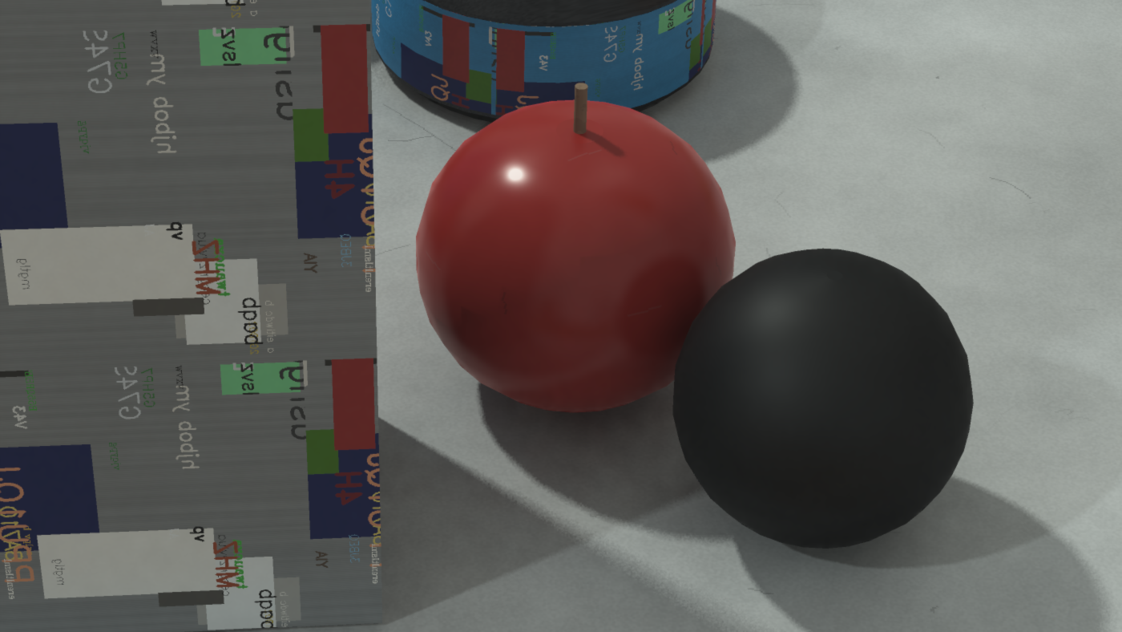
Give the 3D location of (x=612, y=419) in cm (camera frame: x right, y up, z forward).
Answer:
(1.1, -2.1, 53.9)

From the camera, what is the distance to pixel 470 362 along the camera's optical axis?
0.522 m

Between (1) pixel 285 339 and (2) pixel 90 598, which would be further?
(2) pixel 90 598

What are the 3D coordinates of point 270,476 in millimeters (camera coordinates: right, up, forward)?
(-51, -28, 465)

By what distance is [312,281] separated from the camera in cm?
44.1

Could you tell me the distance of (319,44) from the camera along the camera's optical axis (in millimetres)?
414

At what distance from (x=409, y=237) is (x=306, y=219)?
158mm

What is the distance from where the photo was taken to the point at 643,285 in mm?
506

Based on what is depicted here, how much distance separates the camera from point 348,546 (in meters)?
0.476

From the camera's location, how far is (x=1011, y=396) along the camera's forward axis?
54.9 cm

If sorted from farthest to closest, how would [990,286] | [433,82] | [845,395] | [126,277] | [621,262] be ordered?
[433,82] → [990,286] → [621,262] → [845,395] → [126,277]

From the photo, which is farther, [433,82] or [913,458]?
[433,82]

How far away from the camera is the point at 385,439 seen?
0.533m

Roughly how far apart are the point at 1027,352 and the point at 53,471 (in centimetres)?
21.5

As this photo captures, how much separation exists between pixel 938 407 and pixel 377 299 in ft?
0.470

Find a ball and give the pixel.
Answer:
(822, 398)

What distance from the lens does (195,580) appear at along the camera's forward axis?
0.477 meters
